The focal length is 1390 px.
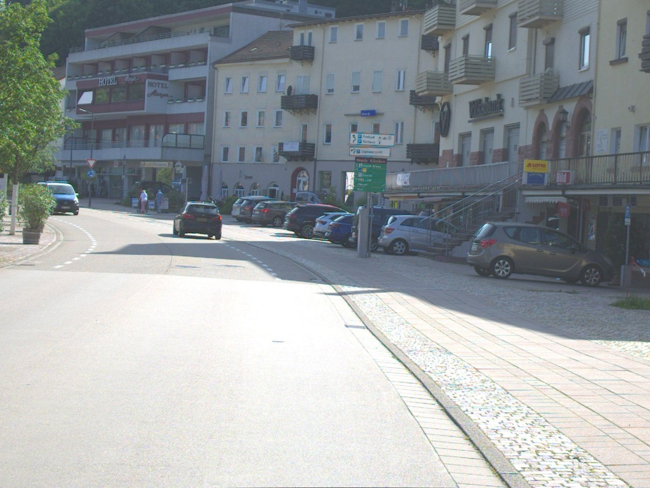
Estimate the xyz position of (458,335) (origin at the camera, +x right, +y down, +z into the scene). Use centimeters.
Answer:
(190, 130, 1987)

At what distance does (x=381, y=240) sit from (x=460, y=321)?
26.1 meters

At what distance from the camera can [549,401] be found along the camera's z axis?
482 inches

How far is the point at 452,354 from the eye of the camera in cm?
1702

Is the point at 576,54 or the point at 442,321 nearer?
the point at 442,321

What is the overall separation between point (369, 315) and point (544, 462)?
47.8 ft

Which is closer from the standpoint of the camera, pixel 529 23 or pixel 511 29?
pixel 529 23

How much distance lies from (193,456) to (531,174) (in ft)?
143

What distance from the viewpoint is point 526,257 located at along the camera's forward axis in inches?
1519

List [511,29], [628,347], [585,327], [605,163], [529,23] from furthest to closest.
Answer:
[511,29]
[529,23]
[605,163]
[585,327]
[628,347]

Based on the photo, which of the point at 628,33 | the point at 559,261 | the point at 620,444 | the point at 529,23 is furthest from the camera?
the point at 529,23

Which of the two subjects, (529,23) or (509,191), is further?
(529,23)

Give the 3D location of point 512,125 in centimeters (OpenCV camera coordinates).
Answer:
(829, -519, 6155)

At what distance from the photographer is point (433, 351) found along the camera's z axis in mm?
17165

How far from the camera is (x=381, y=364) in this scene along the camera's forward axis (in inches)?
603

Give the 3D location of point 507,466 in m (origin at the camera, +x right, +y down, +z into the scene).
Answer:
(1.17, 1.42, 8.97)

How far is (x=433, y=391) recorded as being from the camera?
12982 millimetres

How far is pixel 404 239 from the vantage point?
52.4 meters

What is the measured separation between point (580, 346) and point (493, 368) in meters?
3.51

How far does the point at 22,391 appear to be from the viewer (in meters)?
11.8

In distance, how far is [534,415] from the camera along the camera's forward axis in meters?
11.3

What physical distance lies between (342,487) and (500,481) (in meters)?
1.06

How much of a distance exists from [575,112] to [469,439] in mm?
43005
